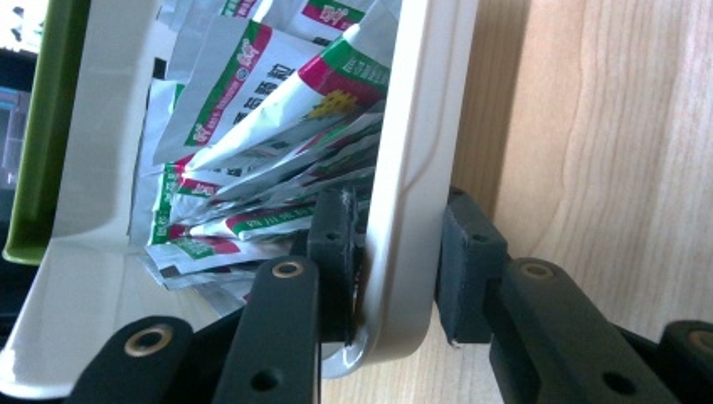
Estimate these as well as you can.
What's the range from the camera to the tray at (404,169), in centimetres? 8.1 centimetres
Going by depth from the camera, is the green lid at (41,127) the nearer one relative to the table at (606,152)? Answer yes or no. no
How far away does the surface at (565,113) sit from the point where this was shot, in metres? 0.104 metres
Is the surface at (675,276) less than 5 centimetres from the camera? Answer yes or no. no
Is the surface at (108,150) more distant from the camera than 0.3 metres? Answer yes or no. no
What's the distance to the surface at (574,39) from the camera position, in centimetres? 10.5 centimetres
